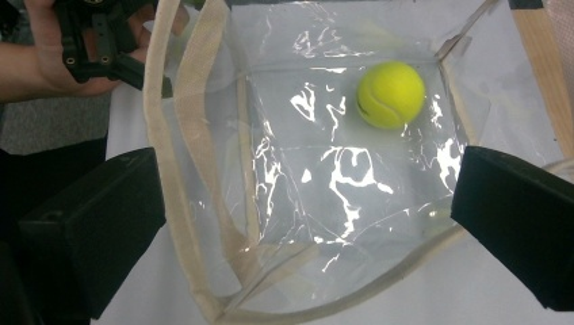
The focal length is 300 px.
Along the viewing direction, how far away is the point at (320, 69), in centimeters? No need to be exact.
34 cm
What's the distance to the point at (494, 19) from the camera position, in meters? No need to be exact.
0.37 m
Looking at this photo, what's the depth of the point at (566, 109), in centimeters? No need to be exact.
34 cm
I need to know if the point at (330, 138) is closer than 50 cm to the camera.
Yes
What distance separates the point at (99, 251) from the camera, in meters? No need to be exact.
0.06 m
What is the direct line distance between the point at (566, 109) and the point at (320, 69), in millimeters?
289 mm
